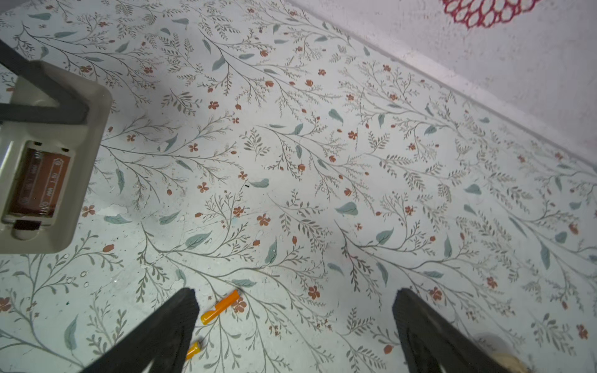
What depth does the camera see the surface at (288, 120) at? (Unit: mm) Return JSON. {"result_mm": 350}
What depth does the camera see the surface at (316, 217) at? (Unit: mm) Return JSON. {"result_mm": 291}
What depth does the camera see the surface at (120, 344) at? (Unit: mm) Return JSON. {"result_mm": 63}
